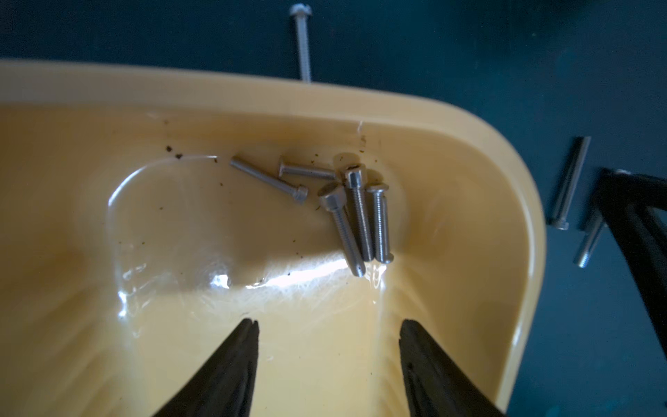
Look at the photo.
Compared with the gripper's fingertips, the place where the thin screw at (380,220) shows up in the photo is higher.
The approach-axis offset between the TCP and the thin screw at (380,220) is 1.5 in.
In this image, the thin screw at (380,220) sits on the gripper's right.
